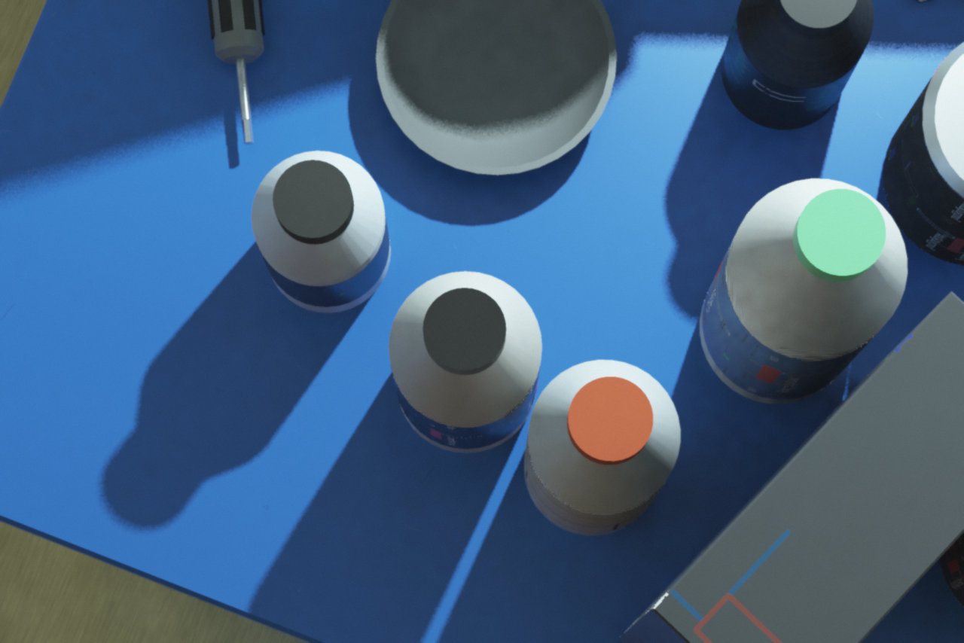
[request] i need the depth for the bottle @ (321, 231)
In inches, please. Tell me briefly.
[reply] Roughly 39.8 inches from the viewpoint.
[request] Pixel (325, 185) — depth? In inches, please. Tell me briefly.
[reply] Maybe 39.9 inches.
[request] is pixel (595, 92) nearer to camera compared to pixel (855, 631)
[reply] No.
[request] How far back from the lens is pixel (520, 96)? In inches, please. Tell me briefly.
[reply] The depth is 44.2 inches.
